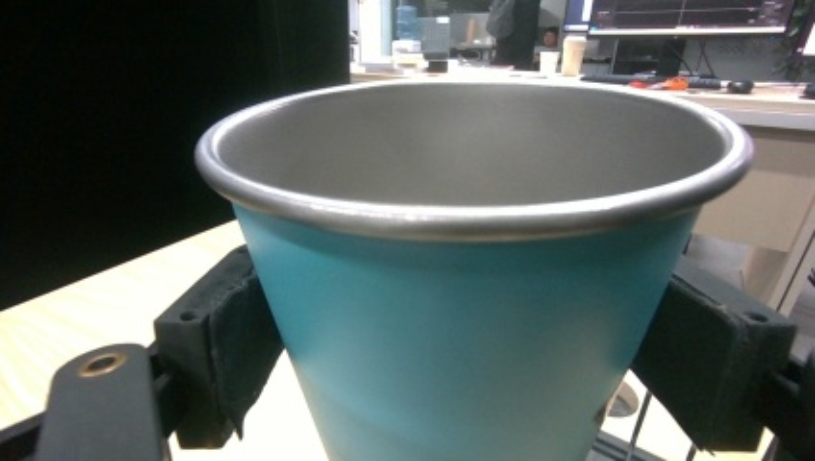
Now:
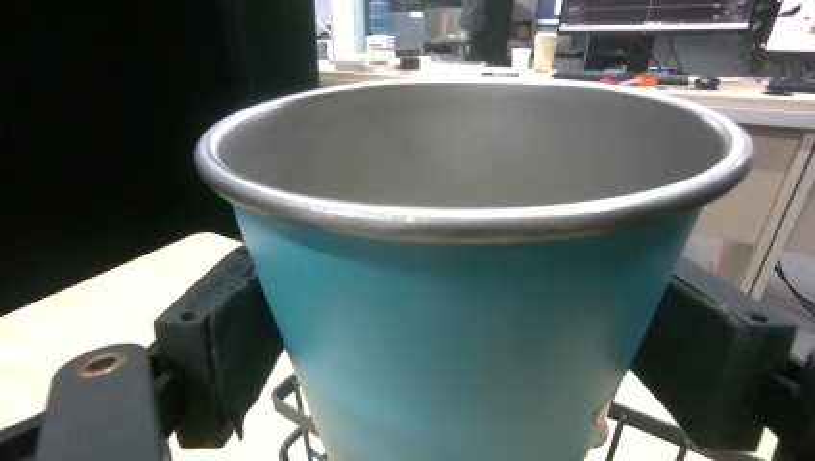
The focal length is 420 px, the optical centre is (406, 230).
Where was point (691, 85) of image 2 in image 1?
[723, 89]
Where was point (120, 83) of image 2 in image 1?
[165, 79]
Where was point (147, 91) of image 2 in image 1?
[189, 87]
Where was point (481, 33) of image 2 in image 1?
[508, 38]
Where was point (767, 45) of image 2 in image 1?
[805, 49]
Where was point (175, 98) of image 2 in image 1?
[214, 95]
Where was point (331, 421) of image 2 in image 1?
on the gripper
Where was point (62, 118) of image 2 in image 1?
[113, 111]
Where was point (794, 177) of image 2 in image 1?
out of view
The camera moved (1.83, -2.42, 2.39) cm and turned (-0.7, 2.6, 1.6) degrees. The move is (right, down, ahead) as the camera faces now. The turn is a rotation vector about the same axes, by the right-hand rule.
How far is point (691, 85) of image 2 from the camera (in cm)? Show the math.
Match in image 1: (723, 89)
Lens distortion: small
Without the rotation = (723, 89) rotated by (0.7, -2.6, -1.6) degrees = (691, 80)
Disparity in y = 80 - 85 = -5 px, too small to triangulate
Depth ≈ 131.7 cm
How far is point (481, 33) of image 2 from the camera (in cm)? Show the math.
Match in image 1: (508, 38)
Lens distortion: small
Without the rotation = (508, 38) rotated by (0.7, -2.6, -1.6) degrees = (483, 31)
Disparity in x = 483 - 481 = 2 px, too small to triangulate
Depth ≈ 322.8 cm
